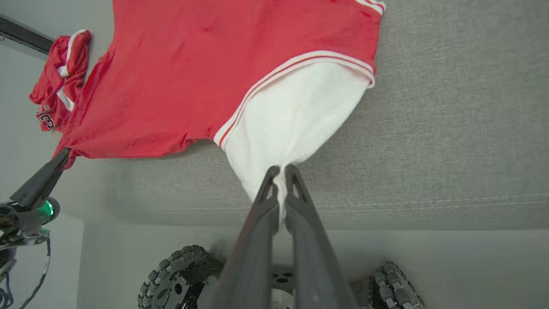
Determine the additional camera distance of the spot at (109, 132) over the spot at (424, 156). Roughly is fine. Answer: Around 11 centimetres, I think.
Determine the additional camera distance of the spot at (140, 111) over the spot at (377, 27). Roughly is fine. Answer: Around 11 centimetres, I think.
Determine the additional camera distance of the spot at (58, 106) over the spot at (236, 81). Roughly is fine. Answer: Around 16 centimetres, I think.
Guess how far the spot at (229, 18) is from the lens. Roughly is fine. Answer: It's 24 centimetres away.
